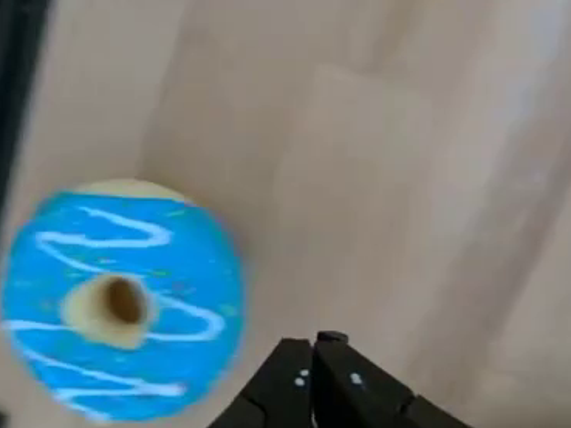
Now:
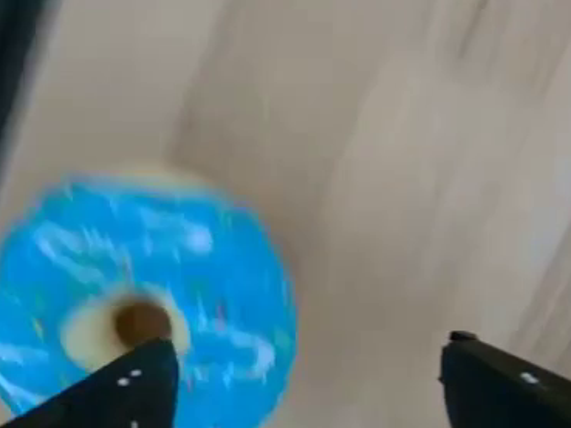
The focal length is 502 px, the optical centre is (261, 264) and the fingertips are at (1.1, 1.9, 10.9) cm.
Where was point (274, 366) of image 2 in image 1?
[226, 332]
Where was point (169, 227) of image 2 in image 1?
[138, 230]
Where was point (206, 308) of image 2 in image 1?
[169, 290]
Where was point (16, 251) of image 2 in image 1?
[24, 249]
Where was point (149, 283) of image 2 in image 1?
[125, 272]
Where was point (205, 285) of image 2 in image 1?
[168, 271]
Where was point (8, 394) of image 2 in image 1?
[29, 358]
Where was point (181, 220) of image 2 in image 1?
[148, 224]
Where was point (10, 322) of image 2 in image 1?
[24, 303]
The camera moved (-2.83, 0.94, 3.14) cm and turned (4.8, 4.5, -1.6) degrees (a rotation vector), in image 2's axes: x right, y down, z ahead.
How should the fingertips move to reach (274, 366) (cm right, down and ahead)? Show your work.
In image 1: (226, 332)
Lens distortion: small
With the camera's turn undone = (226, 332) rotated by (-4.8, -4.5, 1.6) degrees = (183, 375)
Parallax in x = 183 − 274 = -91 px
Pixels from centre = 183 − 261 = -78 px
Depth = (focal length × move right − pixels from centre × move ahead) / parallax = (502 × (-2.83) − (-78) × 3.14) / (-91) = (-1420.66 − (-244.92)) / (-91) = -1175.74 / (-91) = 12.9 cm
Right of the camera = (x − centre x) × depth / focal length = (274 − 261) × 12.9 / 502 = 0.3 cm
Down from the camera = (y − centre y) × depth / focal length = (366 − 264) × 12.9 / 502 = 2.6 cm
From the fingertips = (right, down, depth) − fingertips = (0.3, 2.6, 12.9) − (1.1, 1.9, 10.9) = (-0.8, 0.7, 2.0) cm
Between the fingers? no
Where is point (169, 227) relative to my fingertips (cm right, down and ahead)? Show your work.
In image 1: (138, 230)
Lens distortion: small
With the camera's turn undone = (138, 230) rotated by (-4.8, -4.5, 1.6) degrees = (96, 268)
Parallax in x = 96 − 169 = -73 px
Pixels from centre = 96 − 261 = -165 px
Depth = (focal length × move right − pixels from centre × move ahead) / parallax = (502 × (-2.83) − (-165) × 3.14) / (-73) = (-1420.66 − (-518.1)) / (-73) = -902.56 / (-73) = 12.4 cm
Right of the camera = (x − centre x) × depth / focal length = (169 − 261) × 12.4 / 502 = -2.3 cm
Down from the camera = (y − centre y) × depth / focal length = (227 − 264) × 12.4 / 502 = -0.9 cm
From the fingertips = (right, down, depth) − fingertips = (-2.3, -0.9, 12.4) − (1.1, 1.9, 10.9) = (-3.4, -2.8, 1.5) cm
Between the fingers? no
